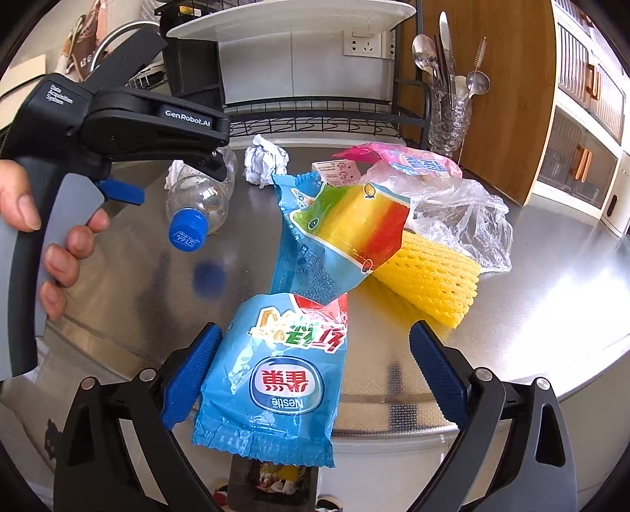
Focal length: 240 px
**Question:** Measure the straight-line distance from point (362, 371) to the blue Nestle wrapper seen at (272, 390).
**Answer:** ~50 mm.

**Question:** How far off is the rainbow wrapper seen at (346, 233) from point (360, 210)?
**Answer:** ~16 mm.

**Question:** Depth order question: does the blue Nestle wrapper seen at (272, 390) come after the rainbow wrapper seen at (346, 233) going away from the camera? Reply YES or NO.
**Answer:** NO.

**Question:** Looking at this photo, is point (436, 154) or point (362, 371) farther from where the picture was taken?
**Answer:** Point (436, 154).

